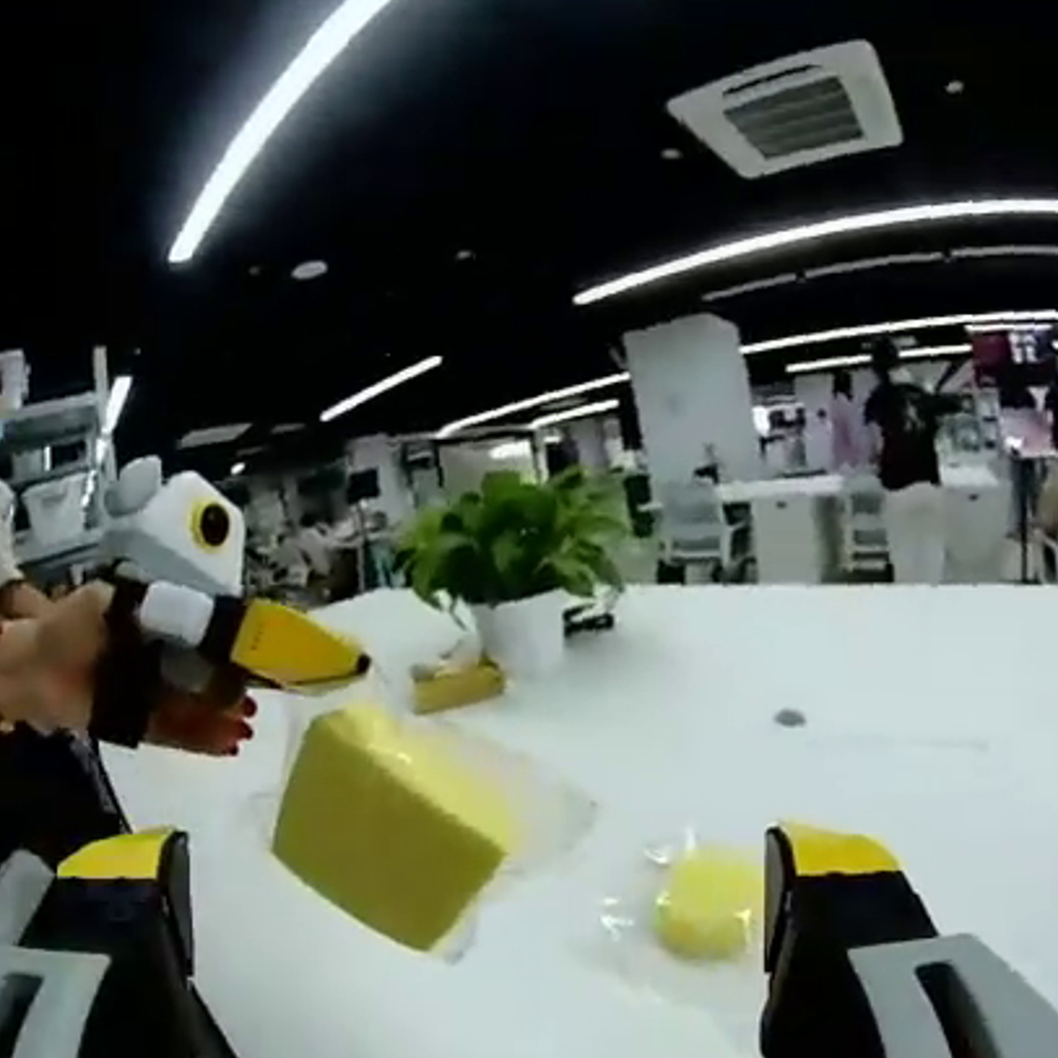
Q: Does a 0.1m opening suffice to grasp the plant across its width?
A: nope
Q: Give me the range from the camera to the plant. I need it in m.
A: 0.797m
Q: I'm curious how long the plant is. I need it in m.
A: 0.359m
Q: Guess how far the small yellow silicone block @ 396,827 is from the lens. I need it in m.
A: 0.182m
